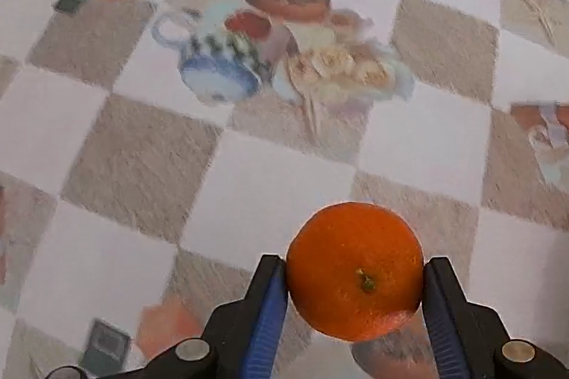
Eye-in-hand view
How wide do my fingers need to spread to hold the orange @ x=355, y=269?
~1.4 inches.

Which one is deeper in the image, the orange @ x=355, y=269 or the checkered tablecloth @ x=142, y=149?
The checkered tablecloth.

